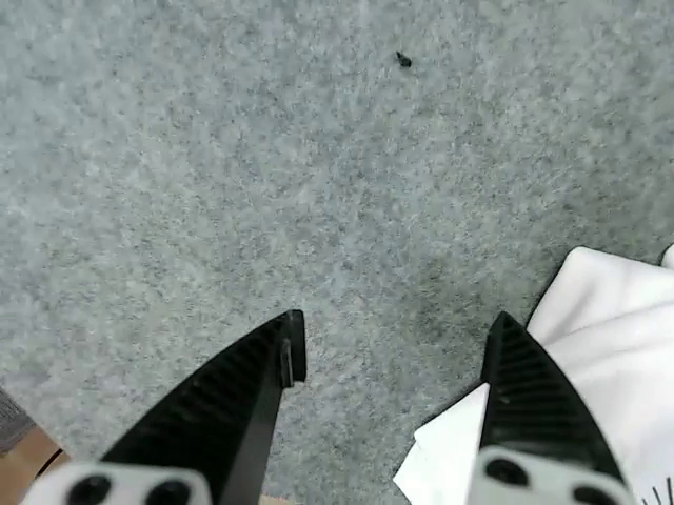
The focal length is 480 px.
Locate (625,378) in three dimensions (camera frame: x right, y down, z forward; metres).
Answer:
(0.123, 0.054, 0.196)

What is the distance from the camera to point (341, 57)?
0.560 ft

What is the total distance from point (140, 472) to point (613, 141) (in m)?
0.185

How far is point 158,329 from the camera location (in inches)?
7.75

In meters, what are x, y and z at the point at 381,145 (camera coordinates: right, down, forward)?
(0.022, -0.037, 0.179)

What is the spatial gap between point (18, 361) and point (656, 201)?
0.263 meters

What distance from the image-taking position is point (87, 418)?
0.211 metres

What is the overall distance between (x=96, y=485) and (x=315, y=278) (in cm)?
12.4

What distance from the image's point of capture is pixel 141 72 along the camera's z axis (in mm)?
174

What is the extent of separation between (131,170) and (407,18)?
0.115 metres

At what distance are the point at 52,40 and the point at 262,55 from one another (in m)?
0.076

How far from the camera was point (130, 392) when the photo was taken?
206mm

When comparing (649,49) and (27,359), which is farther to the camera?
(27,359)

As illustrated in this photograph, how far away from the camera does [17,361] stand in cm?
20.4

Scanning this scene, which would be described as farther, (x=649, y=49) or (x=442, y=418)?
(x=442, y=418)

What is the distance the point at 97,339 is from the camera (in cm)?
19.9

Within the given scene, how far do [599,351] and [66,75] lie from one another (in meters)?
0.230

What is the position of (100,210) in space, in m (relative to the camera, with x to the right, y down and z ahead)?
(-0.087, -0.014, 0.187)

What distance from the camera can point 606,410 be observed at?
0.659ft

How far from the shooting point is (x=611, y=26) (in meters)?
0.167
